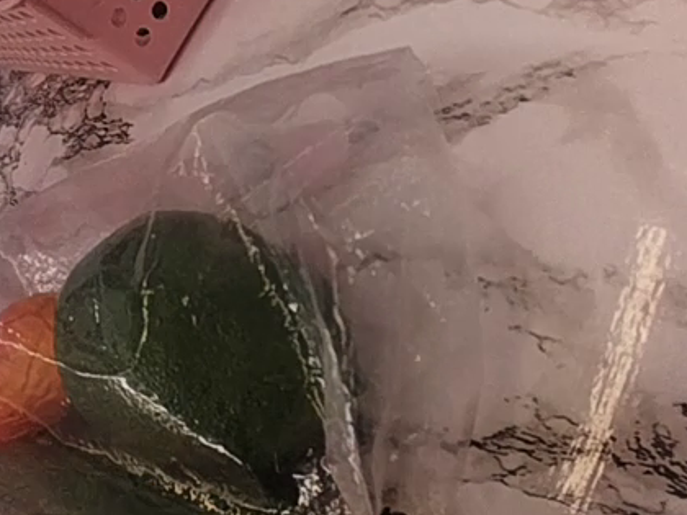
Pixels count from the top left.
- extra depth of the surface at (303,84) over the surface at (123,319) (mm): 70
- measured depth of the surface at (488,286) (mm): 141
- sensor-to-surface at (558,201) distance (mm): 138
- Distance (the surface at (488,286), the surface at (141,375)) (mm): 87
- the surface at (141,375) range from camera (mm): 119
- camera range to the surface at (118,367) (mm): 121
